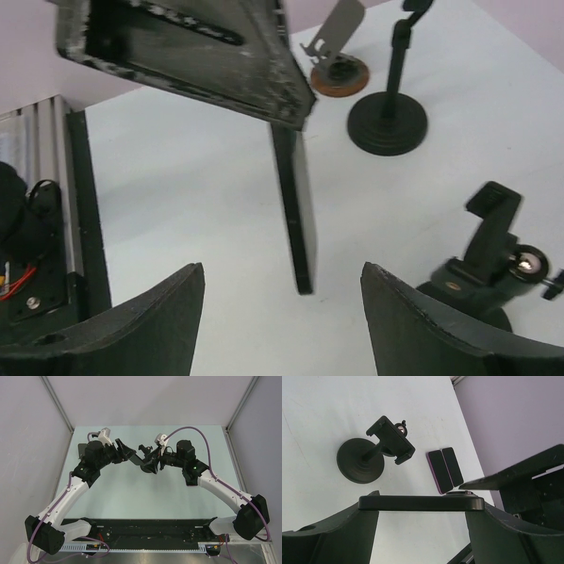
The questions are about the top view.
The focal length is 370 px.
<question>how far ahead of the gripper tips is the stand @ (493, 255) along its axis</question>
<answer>About 4.3 cm.</answer>
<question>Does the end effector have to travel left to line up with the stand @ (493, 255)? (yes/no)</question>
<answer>No.</answer>
